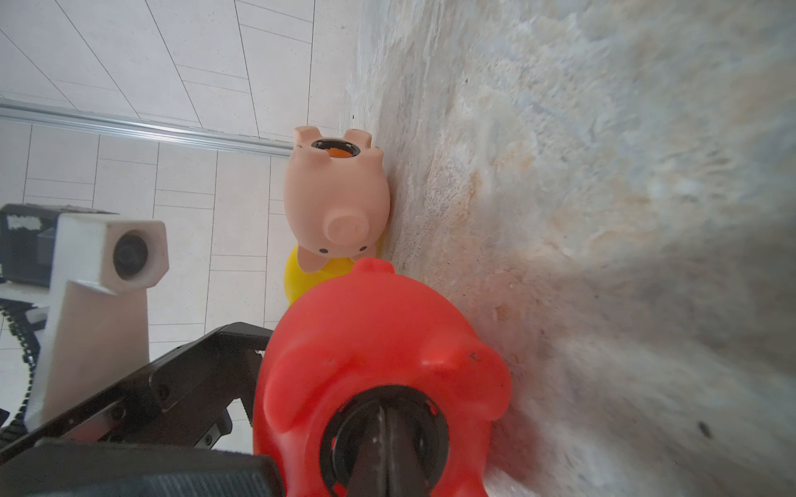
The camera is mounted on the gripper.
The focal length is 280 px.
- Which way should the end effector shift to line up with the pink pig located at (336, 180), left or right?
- left
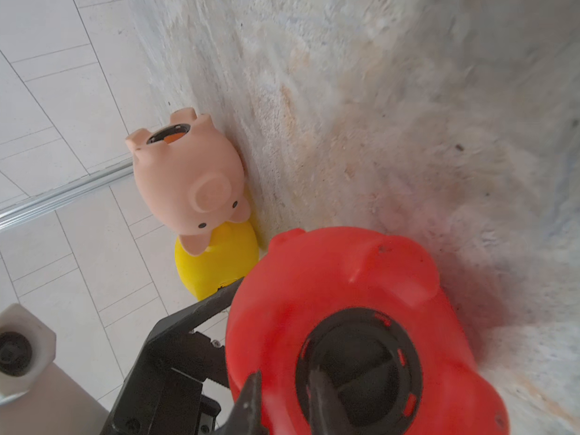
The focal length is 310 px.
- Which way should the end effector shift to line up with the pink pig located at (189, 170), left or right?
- left
